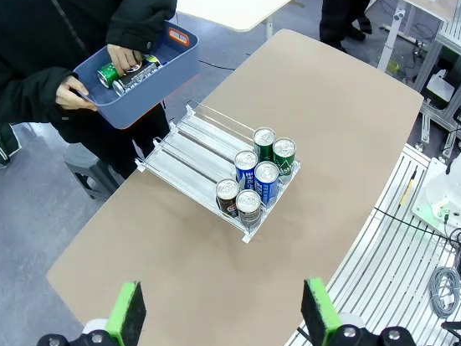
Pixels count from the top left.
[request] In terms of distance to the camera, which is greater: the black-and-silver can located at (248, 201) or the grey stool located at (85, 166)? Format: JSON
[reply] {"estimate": "grey stool"}
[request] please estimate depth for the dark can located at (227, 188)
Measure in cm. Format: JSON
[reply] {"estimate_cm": 64.1}
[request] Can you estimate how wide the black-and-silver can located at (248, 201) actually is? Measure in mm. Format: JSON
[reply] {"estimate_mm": 47}
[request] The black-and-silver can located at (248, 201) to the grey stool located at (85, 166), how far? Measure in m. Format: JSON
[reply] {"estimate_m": 1.135}
